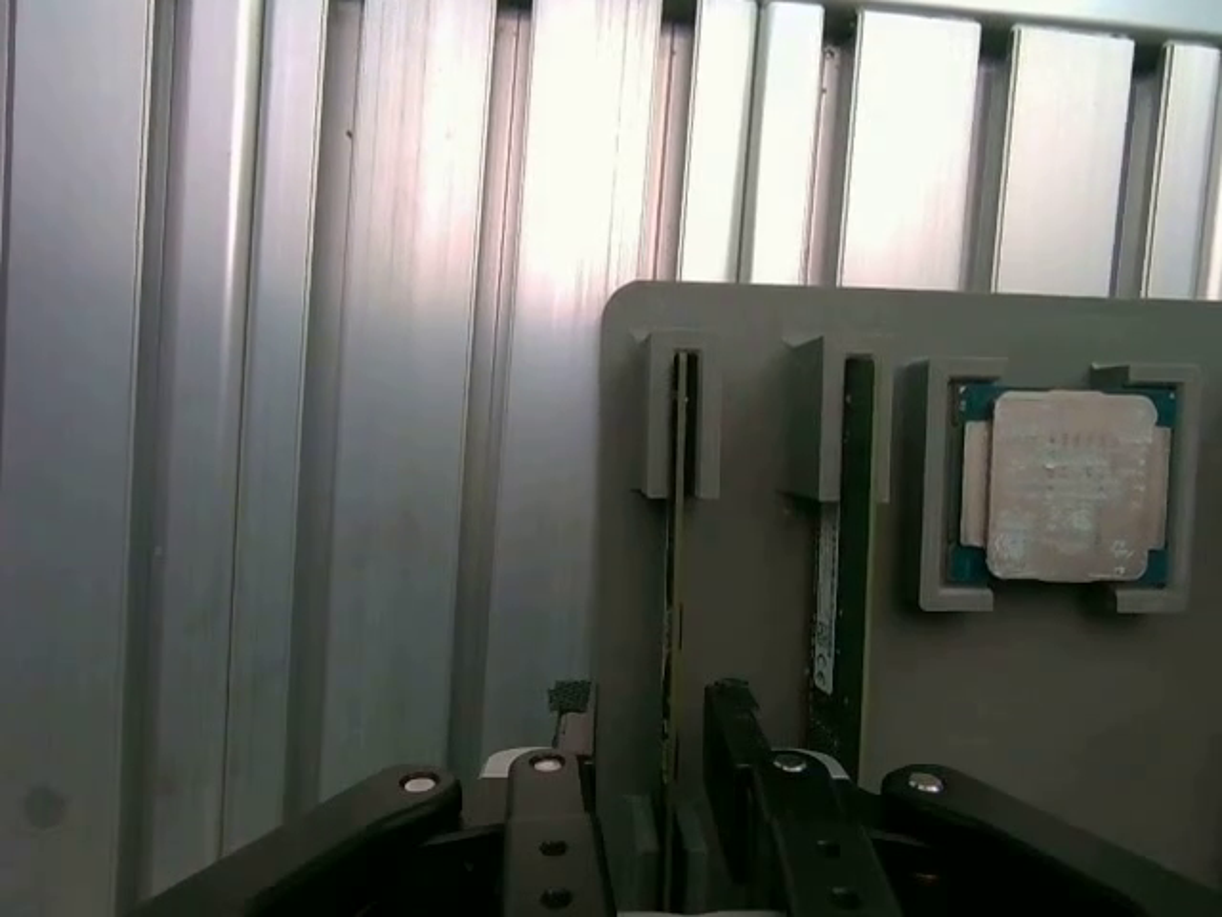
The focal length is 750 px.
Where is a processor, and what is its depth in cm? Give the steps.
Location: (1068, 490)
Edge pixels: (963, 482), (1165, 487)
Size in the image = sqrt((1165 - 963)^2 + (487 - 482)^2) = 202 px
Real size ≈ 4.8 cm
Distance = focal length * real size / size in the image = 750 * 4.8 / 202 = 17.8 cm
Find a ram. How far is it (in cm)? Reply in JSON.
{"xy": [673, 575], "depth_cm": 16.4}
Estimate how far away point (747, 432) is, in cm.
17.9
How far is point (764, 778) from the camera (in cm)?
10.1
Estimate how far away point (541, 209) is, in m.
0.182
